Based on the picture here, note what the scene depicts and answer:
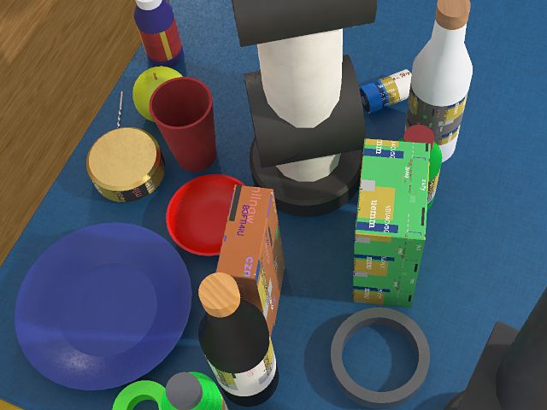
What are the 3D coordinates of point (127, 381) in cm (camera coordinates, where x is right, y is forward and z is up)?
(-14.4, 79.3, -17.4)

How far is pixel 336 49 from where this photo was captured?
27.04 inches

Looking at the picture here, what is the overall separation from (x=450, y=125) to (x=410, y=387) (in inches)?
10.90

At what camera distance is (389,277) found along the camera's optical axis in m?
0.77

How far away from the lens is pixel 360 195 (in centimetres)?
71.1

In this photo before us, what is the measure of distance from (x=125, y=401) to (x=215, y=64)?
0.43m

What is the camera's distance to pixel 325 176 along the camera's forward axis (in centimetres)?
87.2

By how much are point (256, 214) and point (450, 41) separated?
24.5 centimetres

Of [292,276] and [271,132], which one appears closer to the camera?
[271,132]

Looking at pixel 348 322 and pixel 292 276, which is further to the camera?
pixel 292 276

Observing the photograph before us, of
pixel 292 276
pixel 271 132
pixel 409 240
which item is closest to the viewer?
pixel 409 240

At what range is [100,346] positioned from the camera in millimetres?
832

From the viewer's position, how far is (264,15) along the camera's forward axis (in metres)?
0.60

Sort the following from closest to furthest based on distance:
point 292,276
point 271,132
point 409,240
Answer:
point 409,240 → point 271,132 → point 292,276

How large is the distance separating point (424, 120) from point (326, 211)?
0.15 m

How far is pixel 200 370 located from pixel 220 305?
0.24 meters

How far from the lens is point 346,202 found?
887 millimetres

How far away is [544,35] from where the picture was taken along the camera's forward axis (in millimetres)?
985

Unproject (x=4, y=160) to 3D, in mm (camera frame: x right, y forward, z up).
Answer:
(-453, 1357, 76)

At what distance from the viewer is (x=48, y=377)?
2.629 ft

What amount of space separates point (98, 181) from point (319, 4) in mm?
395

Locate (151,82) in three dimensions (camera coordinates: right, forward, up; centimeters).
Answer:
(-14.0, 91.9, 14.1)
